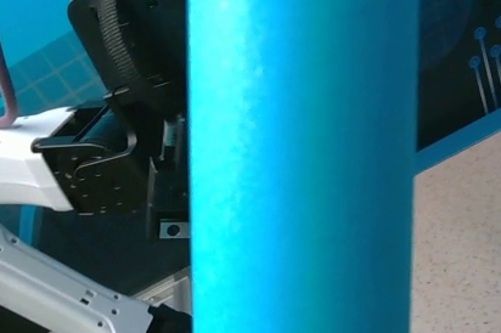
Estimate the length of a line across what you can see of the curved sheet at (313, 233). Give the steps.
Physical span ≈ 2.3 cm
Edge pixels: (191, 233), (410, 233)
Span in the image = 410 - 191 = 219 px
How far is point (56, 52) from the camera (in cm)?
62.3
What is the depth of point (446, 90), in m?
0.778
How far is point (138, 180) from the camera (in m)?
0.291
